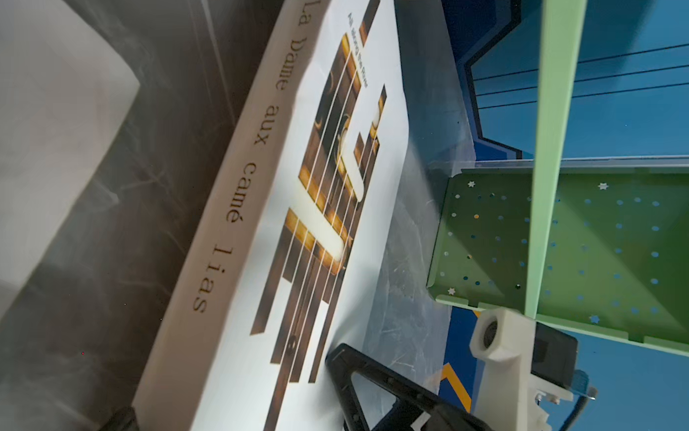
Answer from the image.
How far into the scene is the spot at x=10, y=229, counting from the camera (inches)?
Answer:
3.1 inches
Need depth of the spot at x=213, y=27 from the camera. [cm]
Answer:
14.2 centimeters
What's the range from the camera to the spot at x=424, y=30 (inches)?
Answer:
15.7 inches
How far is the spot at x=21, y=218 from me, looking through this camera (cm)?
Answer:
8.2 centimeters
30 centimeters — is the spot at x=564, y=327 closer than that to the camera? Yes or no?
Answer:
no
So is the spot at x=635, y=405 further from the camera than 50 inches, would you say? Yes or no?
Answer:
no
